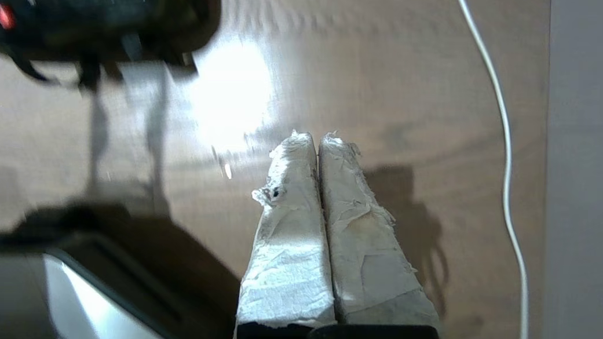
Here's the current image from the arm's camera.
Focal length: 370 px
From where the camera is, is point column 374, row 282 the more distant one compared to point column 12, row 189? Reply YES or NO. NO
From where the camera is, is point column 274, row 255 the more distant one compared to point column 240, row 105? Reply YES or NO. NO
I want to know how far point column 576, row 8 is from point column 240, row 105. ~46.8 centimeters
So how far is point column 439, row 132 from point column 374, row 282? ~52.4 centimeters
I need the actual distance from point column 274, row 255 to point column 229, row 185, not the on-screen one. ~50.1 centimeters
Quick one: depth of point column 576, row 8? ~50.1 centimeters
